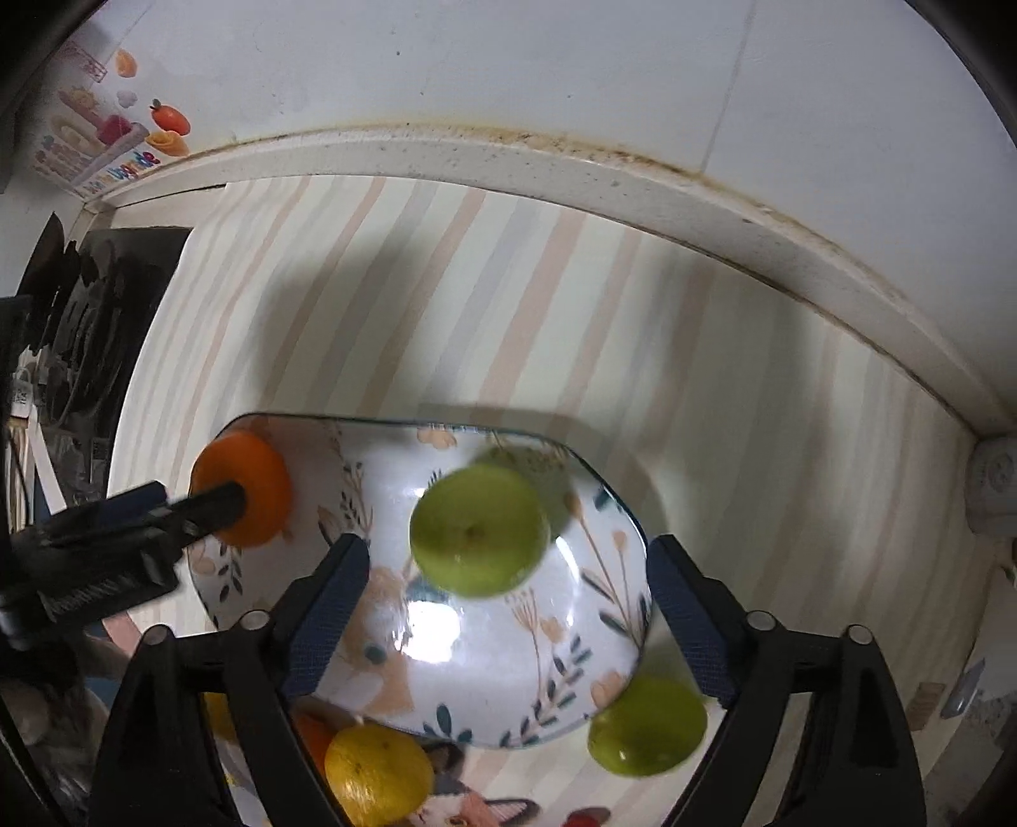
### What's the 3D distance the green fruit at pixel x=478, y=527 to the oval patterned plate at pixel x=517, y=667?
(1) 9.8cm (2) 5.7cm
1

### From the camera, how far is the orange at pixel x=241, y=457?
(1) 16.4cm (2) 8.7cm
1

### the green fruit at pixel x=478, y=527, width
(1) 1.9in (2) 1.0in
1

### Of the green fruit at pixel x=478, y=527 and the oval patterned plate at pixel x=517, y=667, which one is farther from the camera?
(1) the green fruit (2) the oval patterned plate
2

